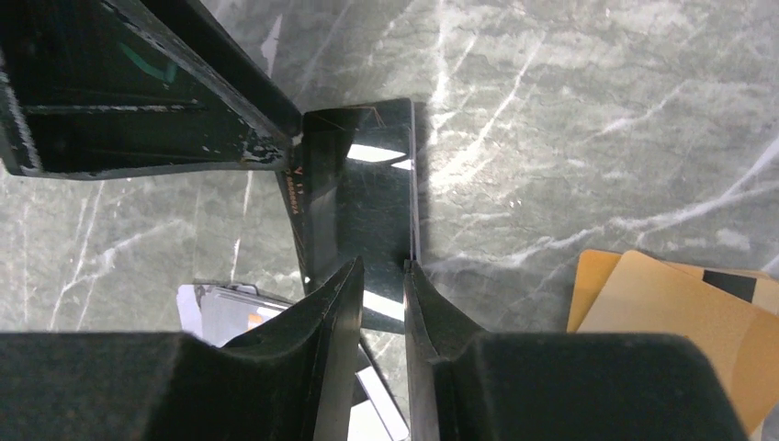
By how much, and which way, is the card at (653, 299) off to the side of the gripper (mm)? 88 mm right.
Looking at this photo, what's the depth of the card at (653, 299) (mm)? 126 mm.
